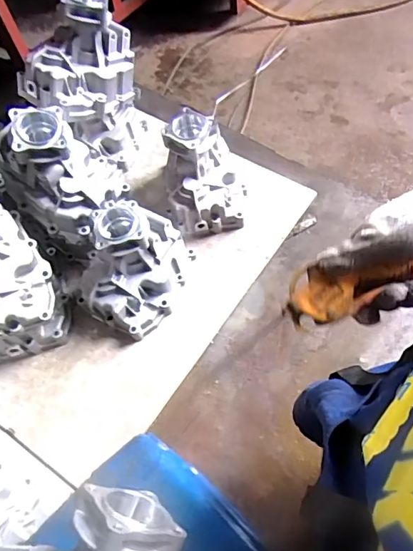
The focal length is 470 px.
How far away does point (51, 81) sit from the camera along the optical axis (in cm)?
96.4

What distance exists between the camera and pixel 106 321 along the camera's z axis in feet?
3.115

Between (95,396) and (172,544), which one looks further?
(95,396)

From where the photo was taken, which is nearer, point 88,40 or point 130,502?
point 130,502

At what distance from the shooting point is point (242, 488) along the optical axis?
810 mm

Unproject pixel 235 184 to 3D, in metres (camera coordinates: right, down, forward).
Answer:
(0.067, -0.206, 1.065)

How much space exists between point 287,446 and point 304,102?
54.99 inches

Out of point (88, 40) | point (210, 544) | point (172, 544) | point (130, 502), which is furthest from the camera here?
point (88, 40)

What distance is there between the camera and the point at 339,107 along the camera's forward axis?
179.6 cm

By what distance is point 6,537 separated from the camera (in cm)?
75.0

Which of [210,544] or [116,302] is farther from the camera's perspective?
[116,302]

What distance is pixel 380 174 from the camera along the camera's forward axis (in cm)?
163.7

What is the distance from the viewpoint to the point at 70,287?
102.9 cm

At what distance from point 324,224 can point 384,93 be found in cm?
105.7

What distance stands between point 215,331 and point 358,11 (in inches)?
69.58

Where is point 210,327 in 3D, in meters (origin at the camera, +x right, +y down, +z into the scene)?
(0.008, 0.108, 0.969)

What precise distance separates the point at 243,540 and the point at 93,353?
0.495 m

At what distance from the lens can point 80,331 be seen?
3.232 ft

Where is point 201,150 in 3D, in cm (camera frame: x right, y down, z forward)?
(-0.9, -25.4, 95.7)

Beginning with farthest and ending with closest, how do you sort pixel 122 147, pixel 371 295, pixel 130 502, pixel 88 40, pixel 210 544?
pixel 122 147 > pixel 88 40 > pixel 210 544 > pixel 130 502 > pixel 371 295

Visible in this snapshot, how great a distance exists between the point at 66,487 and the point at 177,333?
1.120 feet

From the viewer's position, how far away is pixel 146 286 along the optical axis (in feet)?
3.096

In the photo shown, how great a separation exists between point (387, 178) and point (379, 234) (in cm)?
137.4
